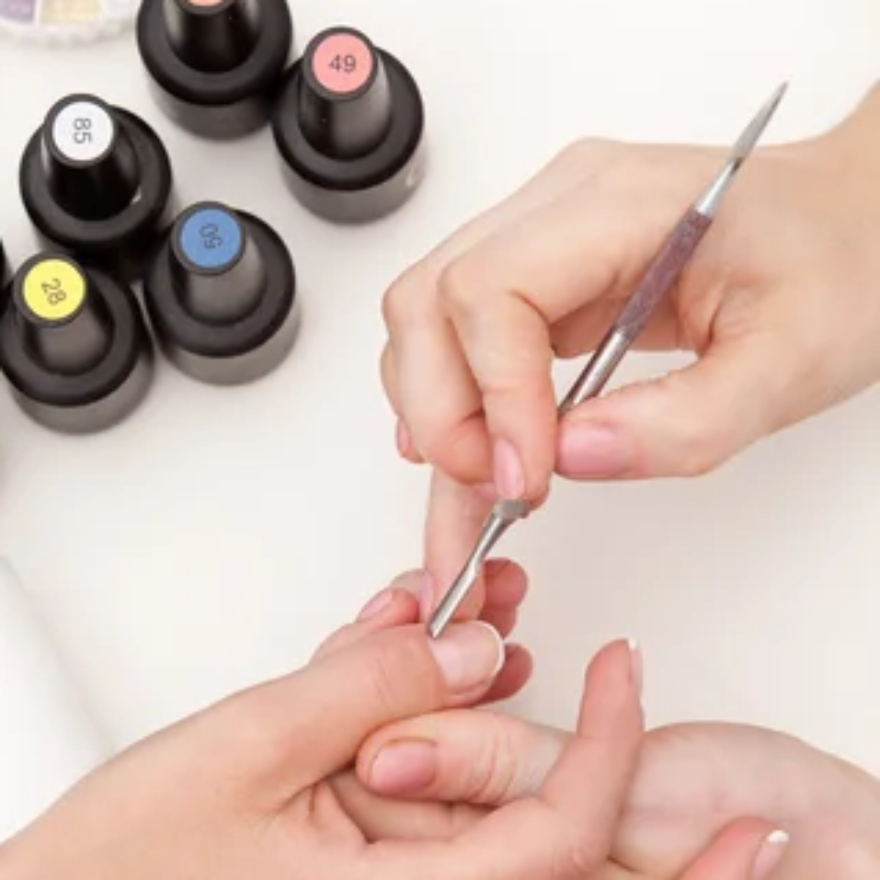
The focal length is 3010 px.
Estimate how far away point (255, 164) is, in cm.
66.3
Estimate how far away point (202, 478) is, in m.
0.648
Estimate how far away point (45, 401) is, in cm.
63.5
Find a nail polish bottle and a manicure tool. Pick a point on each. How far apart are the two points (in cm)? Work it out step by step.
Nail polish bottle: at (213, 40), depth ≈ 63.4 cm
Manicure tool: at (616, 343), depth ≈ 56.1 cm
Offset across the image ≈ 10.6 cm
Depth offset = 63.4 − 56.1 = 7.3 cm
Distance = √(offset across the image² + depth offset²) = √(10.6² + 7.3²) = 12.9 cm
